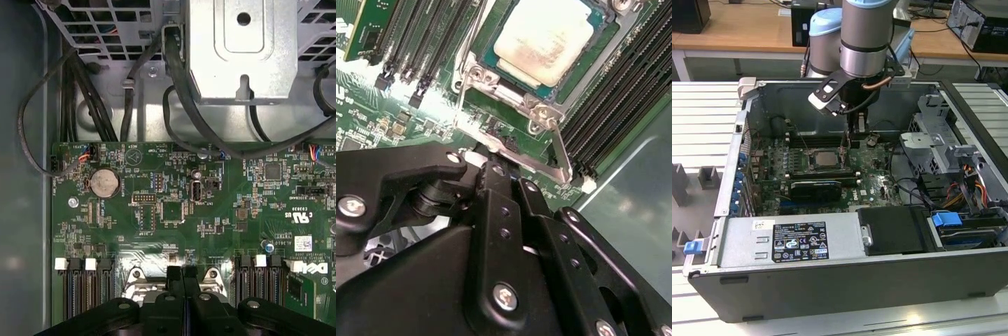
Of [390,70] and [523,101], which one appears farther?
[523,101]

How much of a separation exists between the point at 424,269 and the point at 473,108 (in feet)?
0.448

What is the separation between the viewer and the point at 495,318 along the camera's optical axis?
57 mm

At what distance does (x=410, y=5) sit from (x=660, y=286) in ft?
0.617

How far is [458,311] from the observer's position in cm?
6.1

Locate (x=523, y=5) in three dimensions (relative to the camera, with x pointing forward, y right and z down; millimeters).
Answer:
(153, 9, -82)

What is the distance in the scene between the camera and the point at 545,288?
0.268 ft

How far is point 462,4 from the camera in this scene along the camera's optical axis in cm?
15.6

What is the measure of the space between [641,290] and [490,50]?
132 millimetres

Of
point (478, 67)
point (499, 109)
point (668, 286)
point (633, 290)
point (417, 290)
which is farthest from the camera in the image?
point (499, 109)

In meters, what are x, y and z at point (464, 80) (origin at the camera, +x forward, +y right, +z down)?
(0.173, -0.023, -0.051)

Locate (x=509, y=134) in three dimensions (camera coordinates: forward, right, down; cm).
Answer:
(20.0, 0.3, -2.2)

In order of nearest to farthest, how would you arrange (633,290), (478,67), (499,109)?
(633,290), (478,67), (499,109)

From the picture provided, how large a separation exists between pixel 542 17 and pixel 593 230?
0.109 meters

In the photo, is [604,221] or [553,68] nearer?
[553,68]

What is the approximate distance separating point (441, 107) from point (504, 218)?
4.58 inches

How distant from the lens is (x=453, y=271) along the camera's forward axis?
7.0 centimetres

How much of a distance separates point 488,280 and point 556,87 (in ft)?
0.466

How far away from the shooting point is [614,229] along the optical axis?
0.633 ft

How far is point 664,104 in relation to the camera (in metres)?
0.196

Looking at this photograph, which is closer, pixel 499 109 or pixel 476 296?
pixel 476 296

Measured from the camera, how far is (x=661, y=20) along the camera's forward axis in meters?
0.169

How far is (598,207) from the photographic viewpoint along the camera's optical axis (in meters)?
0.213
